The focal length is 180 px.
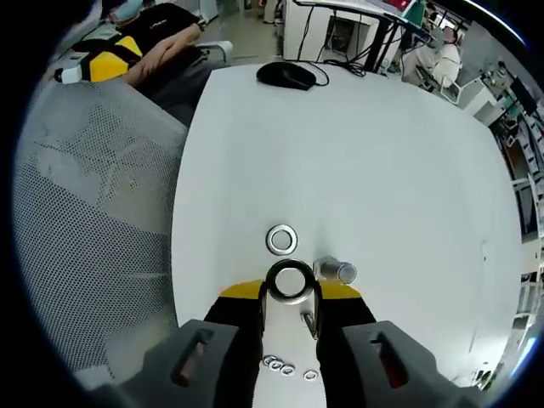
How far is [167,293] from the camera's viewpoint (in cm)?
19.8

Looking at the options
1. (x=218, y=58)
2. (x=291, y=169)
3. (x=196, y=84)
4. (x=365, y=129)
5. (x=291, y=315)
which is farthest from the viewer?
(x=218, y=58)

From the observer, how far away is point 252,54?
1.653 metres

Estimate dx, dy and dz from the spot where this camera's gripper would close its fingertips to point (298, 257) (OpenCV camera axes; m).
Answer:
(0.007, 0.008, 0.073)

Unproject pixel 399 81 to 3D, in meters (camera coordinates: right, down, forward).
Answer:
(0.325, -0.342, 0.337)

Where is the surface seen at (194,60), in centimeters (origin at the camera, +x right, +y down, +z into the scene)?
(-40.2, -64.1, 54.2)

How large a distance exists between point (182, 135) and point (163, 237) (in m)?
0.171

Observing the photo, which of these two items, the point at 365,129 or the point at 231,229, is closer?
the point at 231,229

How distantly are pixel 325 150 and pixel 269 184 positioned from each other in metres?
0.094

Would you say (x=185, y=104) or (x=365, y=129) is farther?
(x=185, y=104)

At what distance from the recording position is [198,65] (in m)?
0.559

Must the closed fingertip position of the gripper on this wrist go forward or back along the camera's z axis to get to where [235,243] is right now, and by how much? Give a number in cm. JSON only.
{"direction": "forward", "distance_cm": 7.5}

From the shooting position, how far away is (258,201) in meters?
0.220

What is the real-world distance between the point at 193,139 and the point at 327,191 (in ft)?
0.721

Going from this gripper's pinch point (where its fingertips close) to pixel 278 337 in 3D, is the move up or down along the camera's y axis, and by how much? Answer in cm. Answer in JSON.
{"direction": "down", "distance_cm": 10.6}

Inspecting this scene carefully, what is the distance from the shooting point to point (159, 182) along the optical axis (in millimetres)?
223

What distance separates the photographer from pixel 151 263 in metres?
0.195

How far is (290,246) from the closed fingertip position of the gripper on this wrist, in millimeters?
76

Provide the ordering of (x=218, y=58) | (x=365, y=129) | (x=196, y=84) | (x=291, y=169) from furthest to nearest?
(x=218, y=58) → (x=196, y=84) → (x=365, y=129) → (x=291, y=169)

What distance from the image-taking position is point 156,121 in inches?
7.99

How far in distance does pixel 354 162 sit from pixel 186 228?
0.248m

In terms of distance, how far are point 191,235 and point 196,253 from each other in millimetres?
24

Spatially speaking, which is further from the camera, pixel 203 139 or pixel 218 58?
pixel 218 58

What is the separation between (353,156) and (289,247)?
6.25 inches

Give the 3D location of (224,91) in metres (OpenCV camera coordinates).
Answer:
(-0.114, -0.217, 0.287)

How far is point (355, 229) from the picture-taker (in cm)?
21.2

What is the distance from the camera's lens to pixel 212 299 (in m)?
0.181
